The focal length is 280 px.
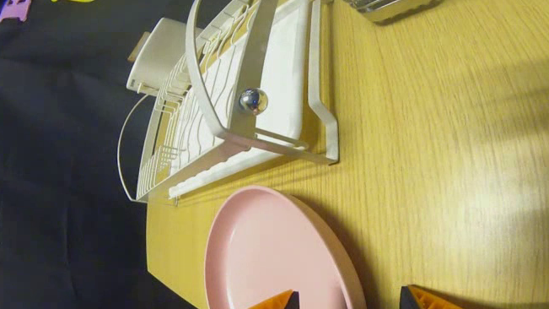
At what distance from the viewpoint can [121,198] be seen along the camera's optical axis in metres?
1.034

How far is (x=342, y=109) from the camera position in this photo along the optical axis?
0.203 meters

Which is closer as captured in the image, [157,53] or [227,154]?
[227,154]

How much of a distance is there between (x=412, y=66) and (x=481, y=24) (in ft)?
0.200

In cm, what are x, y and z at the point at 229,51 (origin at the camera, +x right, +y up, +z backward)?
(-8.7, 20.5, -45.1)

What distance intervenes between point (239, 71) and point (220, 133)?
0.163 feet

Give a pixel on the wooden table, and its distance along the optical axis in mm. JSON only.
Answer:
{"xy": [526, 140], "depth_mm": 90}

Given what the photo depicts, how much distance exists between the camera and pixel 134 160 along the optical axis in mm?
1104

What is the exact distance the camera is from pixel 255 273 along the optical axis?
233mm

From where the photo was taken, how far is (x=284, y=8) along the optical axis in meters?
0.311

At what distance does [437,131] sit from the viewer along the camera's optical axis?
134 millimetres

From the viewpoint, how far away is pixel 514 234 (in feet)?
0.276

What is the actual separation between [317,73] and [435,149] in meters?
0.122

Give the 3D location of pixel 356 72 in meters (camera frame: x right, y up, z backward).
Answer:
(0.060, 0.076, -0.203)

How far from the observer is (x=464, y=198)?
0.111 metres

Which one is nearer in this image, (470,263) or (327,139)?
(470,263)

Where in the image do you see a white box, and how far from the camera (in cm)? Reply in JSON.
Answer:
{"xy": [159, 56], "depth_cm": 57.6}

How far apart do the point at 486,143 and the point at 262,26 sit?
0.578ft

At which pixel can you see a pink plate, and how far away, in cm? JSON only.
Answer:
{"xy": [273, 275], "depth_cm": 21.2}

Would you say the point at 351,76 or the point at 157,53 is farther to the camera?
the point at 157,53

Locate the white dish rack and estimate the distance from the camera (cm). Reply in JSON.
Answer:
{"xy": [239, 98], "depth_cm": 15.7}
